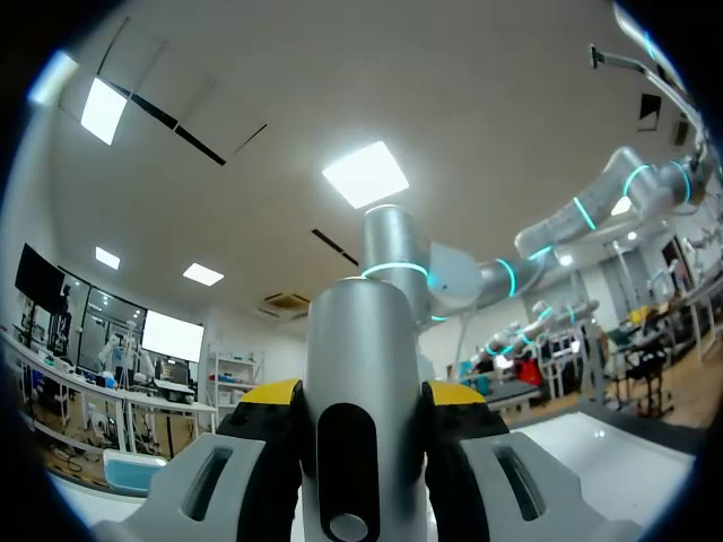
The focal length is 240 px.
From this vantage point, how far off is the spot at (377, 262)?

Looks like 0.33 m.

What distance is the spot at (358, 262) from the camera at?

It's roughly 3.33 m from the lens.

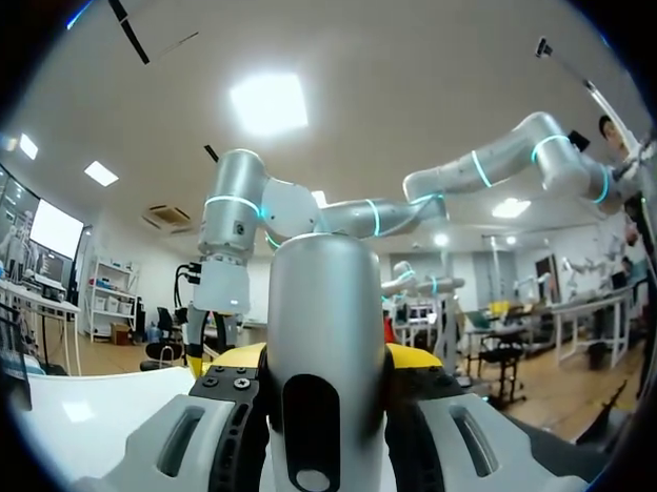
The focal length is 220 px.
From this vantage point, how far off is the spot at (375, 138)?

Looks like 2.11 m.

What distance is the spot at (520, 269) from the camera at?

It's roughly 3.72 m from the lens.

